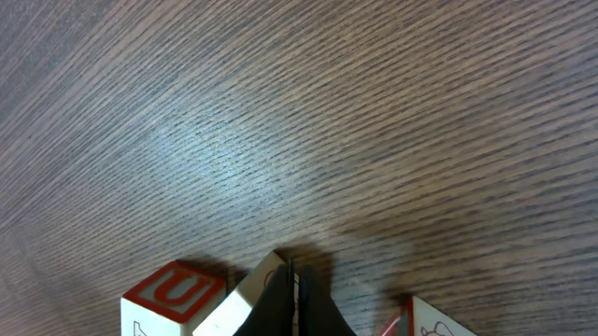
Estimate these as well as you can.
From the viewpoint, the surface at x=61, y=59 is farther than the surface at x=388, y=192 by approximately 0.039 m.
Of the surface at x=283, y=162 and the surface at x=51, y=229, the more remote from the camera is the surface at x=51, y=229.
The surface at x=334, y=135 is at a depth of 0.103 m.
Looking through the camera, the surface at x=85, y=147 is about 0.146 m away.
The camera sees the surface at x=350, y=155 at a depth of 0.103 m.
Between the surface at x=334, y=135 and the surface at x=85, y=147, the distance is 0.123 m.
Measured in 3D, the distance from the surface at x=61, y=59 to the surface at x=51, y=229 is 0.094 m.
